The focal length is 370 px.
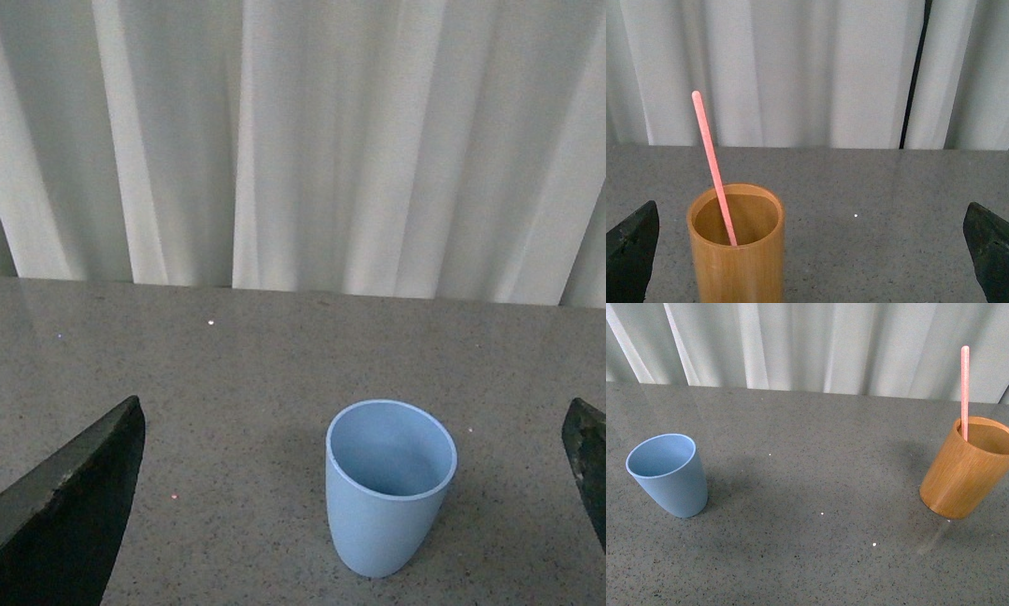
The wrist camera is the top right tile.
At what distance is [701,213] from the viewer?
1.047 ft

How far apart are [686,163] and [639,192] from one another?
9.0 centimetres

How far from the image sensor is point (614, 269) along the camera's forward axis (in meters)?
0.075

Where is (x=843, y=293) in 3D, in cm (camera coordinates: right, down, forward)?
(3.7, 14.8, 40.3)

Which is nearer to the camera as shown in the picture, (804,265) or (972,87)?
(804,265)

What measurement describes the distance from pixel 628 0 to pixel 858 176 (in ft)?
1.365

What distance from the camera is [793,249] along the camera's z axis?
449 millimetres

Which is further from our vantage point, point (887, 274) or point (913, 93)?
point (913, 93)

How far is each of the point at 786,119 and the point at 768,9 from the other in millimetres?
186

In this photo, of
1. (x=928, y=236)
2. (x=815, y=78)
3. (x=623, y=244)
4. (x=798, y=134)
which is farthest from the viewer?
(x=798, y=134)

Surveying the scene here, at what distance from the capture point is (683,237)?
453mm

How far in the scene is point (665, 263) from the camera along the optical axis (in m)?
0.420

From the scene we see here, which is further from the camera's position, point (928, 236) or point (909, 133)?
point (909, 133)

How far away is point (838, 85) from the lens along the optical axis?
586mm

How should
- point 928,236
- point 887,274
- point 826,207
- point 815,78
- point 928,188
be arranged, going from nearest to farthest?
1. point 887,274
2. point 928,236
3. point 826,207
4. point 928,188
5. point 815,78

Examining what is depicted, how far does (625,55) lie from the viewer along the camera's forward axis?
1.797 feet

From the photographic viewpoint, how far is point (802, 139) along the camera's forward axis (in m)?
0.656

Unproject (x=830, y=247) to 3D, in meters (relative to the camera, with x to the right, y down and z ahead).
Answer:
(0.026, 0.114, 0.455)

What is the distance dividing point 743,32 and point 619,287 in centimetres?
48.2

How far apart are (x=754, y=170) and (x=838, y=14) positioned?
26.2 cm

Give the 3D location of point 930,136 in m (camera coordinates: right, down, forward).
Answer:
(0.204, -0.025, 0.639)

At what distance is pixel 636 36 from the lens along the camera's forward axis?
509 millimetres

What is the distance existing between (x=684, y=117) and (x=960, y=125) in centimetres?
46.9
